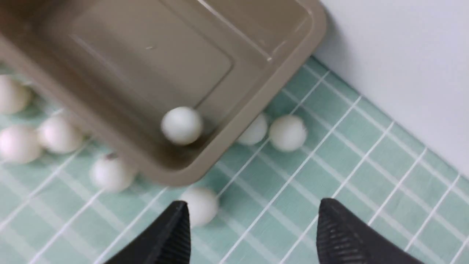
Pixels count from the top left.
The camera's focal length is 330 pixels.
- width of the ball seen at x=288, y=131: 40 mm
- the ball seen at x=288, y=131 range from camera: 351 mm
